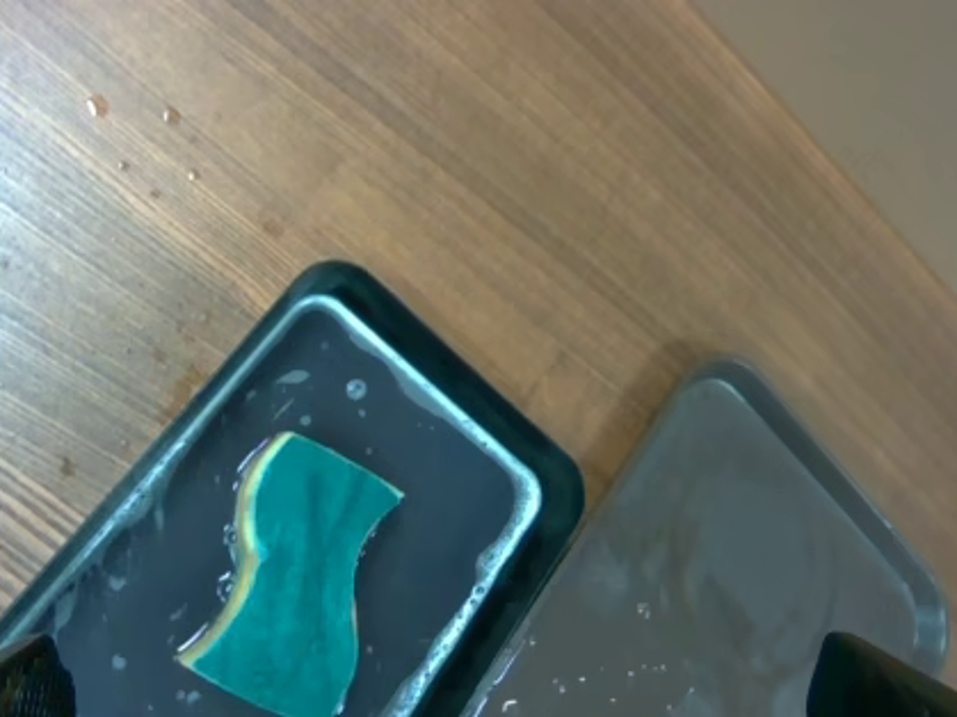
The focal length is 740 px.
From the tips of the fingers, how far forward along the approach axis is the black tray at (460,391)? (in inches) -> 11.4 in.
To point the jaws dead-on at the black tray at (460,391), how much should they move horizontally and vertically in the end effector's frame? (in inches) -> Right 0.4 in, then down 3.6 in.
